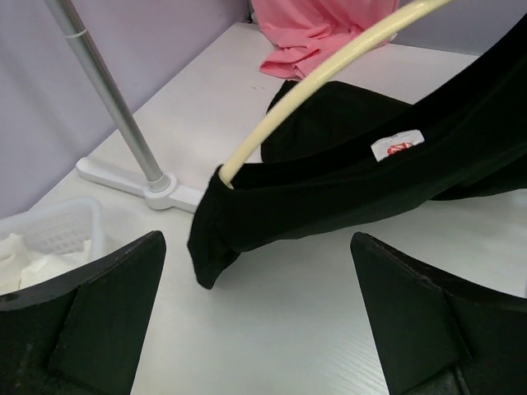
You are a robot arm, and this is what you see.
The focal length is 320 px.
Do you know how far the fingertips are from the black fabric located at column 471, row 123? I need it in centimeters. 14.2
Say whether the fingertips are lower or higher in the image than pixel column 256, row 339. higher
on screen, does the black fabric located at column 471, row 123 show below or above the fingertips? above
